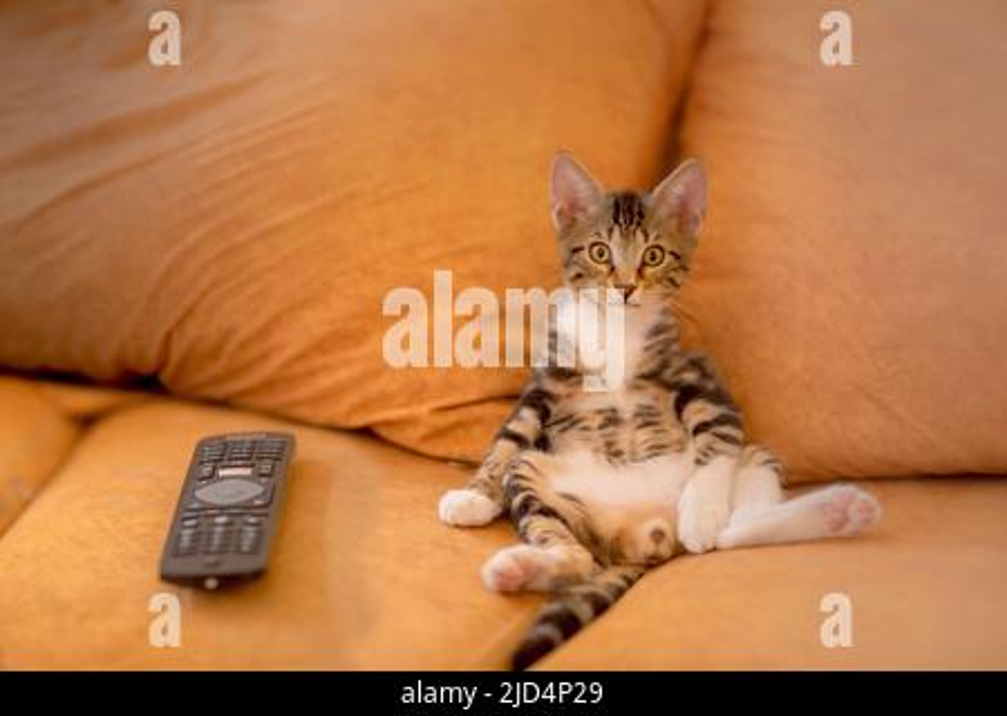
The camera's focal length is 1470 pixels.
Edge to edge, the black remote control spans 45 millimeters.
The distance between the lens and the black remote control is 663 millimeters.
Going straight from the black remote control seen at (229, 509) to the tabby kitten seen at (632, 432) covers 210 millimeters.
